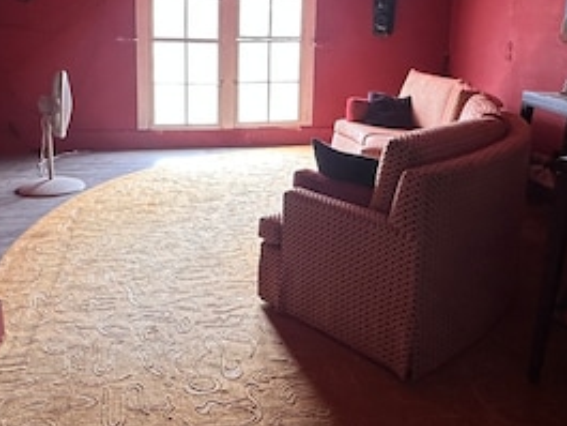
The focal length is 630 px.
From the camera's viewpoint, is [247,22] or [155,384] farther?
[247,22]

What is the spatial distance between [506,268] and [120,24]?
4594mm

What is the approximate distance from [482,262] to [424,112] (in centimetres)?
287

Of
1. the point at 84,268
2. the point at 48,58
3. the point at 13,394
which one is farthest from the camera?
the point at 48,58

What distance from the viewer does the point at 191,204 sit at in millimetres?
4761

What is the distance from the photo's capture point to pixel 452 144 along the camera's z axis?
2.63 m

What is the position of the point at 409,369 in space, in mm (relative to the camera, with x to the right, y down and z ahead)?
(497, 609, 2583)

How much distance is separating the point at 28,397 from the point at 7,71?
4454 millimetres

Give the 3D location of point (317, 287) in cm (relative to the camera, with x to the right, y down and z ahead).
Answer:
(15, 33, 291)

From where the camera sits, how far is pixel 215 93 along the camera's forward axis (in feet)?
21.8

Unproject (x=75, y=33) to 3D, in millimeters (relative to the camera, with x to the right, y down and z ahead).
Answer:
(-2057, -1791, 6026)

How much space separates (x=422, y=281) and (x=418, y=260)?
0.10 metres

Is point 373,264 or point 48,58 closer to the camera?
point 373,264

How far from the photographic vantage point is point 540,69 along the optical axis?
5290 mm

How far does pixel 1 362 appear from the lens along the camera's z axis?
266cm

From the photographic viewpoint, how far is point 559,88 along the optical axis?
16.5ft

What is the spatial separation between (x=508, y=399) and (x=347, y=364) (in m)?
0.64

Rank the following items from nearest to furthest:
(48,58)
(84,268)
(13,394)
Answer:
(13,394), (84,268), (48,58)

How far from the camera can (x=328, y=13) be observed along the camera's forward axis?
6.50 metres

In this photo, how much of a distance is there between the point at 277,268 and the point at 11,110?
165 inches

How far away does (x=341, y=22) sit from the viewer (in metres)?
6.56

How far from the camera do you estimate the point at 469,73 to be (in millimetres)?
6486
